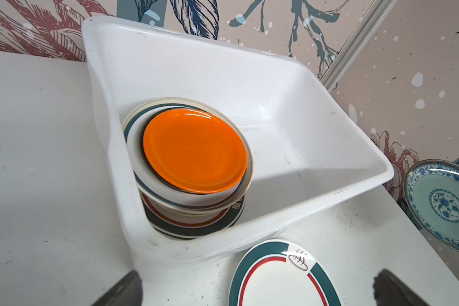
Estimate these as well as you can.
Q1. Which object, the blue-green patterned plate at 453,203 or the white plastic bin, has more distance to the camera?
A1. The white plastic bin

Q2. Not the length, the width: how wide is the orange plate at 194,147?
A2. Around 15.0 cm

